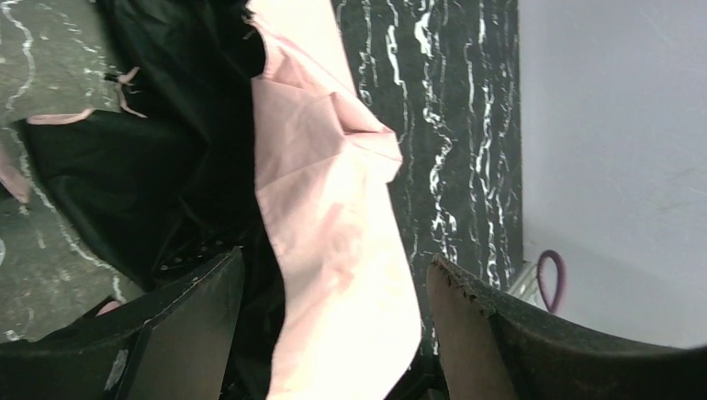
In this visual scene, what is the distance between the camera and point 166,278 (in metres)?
0.23

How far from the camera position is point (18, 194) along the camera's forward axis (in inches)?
7.01

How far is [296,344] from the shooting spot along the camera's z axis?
0.595 feet

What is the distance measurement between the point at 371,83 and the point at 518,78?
324mm

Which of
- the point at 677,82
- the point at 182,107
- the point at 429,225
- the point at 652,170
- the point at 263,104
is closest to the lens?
the point at 263,104

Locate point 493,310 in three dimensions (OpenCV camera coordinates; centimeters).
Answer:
(3.0, 2.3, 8.5)

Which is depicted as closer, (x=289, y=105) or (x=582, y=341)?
(x=582, y=341)

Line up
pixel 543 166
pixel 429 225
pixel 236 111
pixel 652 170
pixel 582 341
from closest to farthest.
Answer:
pixel 582 341
pixel 236 111
pixel 429 225
pixel 652 170
pixel 543 166

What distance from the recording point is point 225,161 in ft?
0.71

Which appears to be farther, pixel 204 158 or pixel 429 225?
pixel 429 225

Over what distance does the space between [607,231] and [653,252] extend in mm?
63

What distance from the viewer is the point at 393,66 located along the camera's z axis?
367 mm

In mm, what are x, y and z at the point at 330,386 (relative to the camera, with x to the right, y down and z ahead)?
(-13, 99, 208)

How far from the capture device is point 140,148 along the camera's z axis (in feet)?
0.62

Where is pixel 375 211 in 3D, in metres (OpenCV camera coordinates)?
(0.011, 0.006, 0.195)

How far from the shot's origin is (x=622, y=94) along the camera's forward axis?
0.53 meters

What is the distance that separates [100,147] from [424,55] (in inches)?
12.47

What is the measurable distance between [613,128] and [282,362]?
0.56m

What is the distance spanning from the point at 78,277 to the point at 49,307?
0.02 m

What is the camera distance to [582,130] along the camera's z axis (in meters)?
0.58

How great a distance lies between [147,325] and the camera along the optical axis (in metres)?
0.07

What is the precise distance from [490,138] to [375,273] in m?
0.39

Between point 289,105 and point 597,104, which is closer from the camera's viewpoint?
point 289,105
